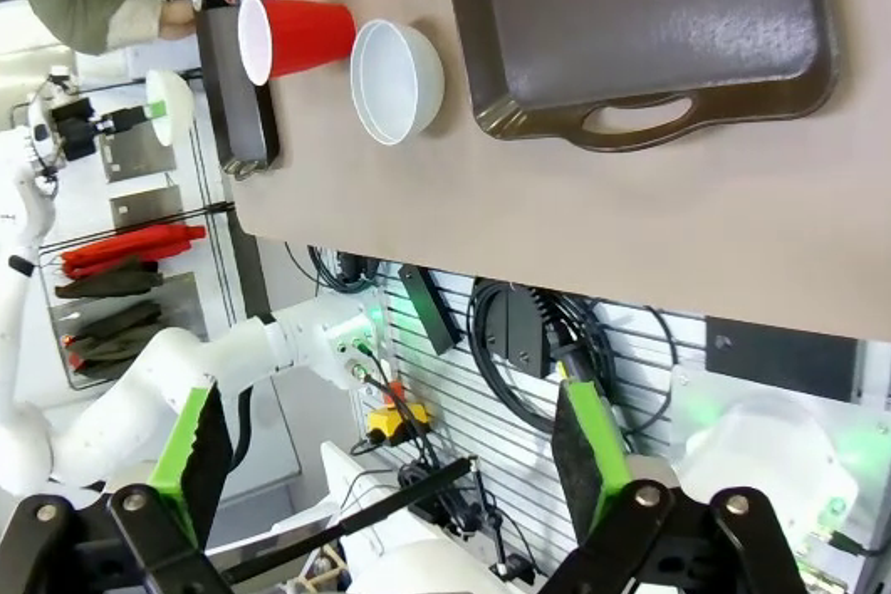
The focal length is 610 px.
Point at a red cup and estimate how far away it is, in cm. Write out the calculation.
Location: (291, 37)
Opposite edges: (297, 0), (297, 71)
Span in pixels = 71 - 0 = 71 px
Real span ≈ 7.6 cm
Distance = focal length × real span / span in pixels = 610 × 7.6 / 71 = 65.3 cm
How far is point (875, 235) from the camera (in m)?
0.240
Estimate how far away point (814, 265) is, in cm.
27.6
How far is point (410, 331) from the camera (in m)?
0.989
